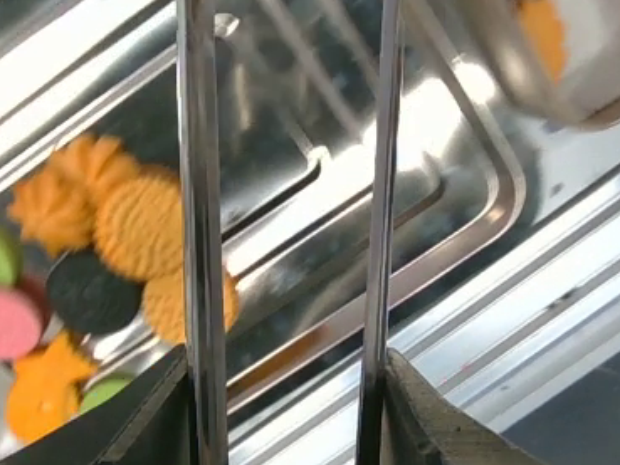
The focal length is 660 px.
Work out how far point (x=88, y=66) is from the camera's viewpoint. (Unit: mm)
It's about 309 millimeters away.
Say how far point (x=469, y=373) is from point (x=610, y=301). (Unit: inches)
Around 3 inches, point to point.
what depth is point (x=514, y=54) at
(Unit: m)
Approximately 0.27 meters.
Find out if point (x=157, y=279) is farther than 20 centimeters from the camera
Yep.
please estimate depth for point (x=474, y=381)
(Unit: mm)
Estimated at 362 millimeters.
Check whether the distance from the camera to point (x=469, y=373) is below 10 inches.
Nope.
